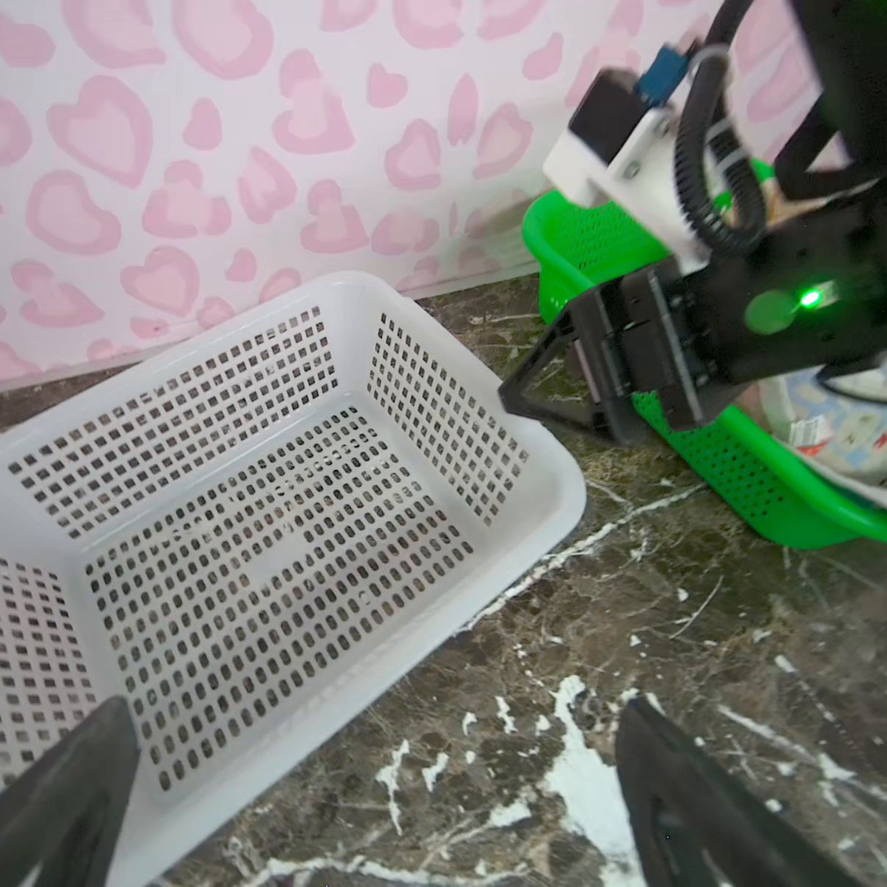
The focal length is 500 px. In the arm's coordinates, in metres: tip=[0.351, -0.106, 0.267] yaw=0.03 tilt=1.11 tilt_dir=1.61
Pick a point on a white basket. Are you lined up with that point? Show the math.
White basket: at (228, 537)
Spot straight below the gripper: (379, 807)
Gap right in the picture ≈ -0.117 m
Gap up in the picture ≈ 0.171 m
Picture right, in the arm's axes = (cos(yaw), sin(yaw)) = (cos(0.03), sin(0.03)) = (1.000, 0.030)
Picture up, in the arm's axes = (-sin(yaw), cos(yaw)) = (-0.030, 1.000)
Move = gap right * picture right + gap up * picture up = -0.117 * (1.000, 0.030) + 0.171 * (-0.030, 1.000) = (-0.122, 0.167) m
Target = tip + move = (0.351, -0.106) + (-0.122, 0.167) = (0.229, 0.061) m
Length of the move = sqrt((-0.122)^2 + 0.167^2) = 0.207 m
Lined up (within 0.02 m)? 0.207 >= 0.02, so no
